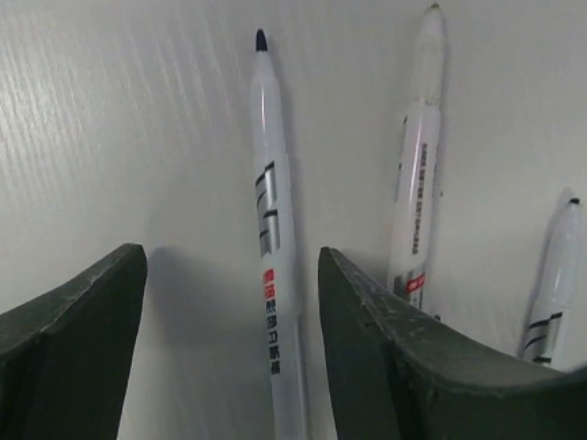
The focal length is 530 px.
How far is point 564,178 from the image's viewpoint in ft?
0.521

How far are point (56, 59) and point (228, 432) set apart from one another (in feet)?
0.395

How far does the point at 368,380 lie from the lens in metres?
0.087

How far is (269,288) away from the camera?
154mm

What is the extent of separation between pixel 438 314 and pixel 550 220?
0.139ft

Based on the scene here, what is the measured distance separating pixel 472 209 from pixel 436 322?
2.79 inches

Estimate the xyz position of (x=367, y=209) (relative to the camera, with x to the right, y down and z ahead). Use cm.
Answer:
(2.1, -0.3, 15.6)

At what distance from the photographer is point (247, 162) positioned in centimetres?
15.3

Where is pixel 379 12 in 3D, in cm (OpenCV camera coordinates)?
(2.5, -6.0, 15.3)

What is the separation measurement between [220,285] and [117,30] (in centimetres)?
8.0

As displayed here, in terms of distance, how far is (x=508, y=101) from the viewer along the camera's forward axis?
0.157 metres

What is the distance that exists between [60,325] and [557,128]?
0.142 m

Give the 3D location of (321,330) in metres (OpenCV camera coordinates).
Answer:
(0.008, 0.032, 0.157)

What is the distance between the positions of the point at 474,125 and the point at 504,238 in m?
0.034

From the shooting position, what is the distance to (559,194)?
0.522 ft

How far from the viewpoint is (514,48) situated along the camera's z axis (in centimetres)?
15.6

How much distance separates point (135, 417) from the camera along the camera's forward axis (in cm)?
15.5

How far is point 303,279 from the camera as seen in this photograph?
156 mm
